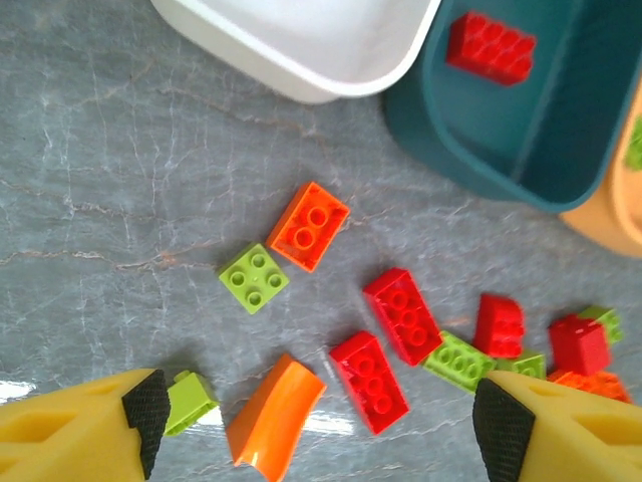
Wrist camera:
> From the camera, which is not to the right of the other, the lime oblong brick located at (459, 364) or the orange brick located at (302, 236)? Answer in JSON.
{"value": "the orange brick"}
> Poking the lime oblong brick located at (459, 364) so it moves away from the image's vertical centre line: right or left side? Answer in JSON.
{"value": "left"}
> If the robot collected items in top-down order as shown in the photo, which of the lime oblong brick located at (459, 364) or the orange brick located at (302, 236) would be collected earlier? Answer in JSON.
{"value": "the orange brick"}
